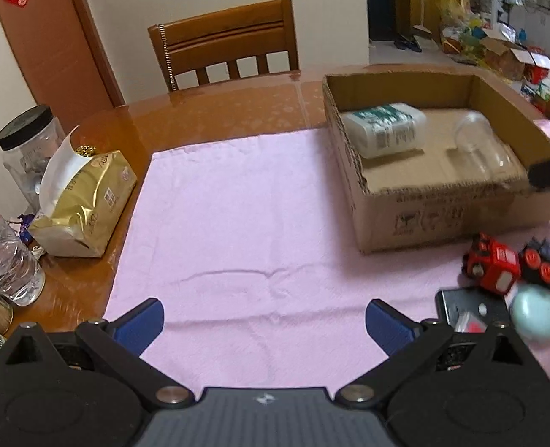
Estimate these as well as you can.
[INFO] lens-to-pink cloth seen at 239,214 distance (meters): 0.33
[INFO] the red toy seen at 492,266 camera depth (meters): 0.21
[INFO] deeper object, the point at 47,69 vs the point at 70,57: point at 70,57
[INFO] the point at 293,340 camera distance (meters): 0.23
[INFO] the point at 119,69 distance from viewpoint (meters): 1.83
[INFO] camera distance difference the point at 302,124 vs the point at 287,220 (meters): 0.12
